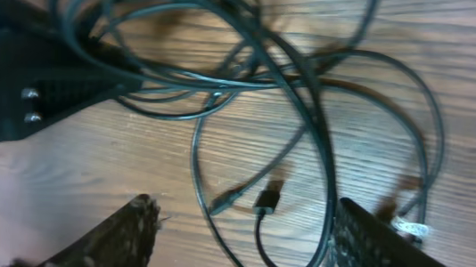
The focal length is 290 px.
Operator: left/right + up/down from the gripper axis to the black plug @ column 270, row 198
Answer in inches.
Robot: 0.6 inches right, 3.4 inches down
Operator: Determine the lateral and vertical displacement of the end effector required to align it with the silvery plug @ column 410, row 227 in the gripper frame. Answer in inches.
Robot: 4.2 inches right, 3.2 inches down
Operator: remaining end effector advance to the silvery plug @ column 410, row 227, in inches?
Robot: about 2.7 inches
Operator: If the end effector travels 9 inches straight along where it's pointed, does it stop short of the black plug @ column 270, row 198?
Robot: no
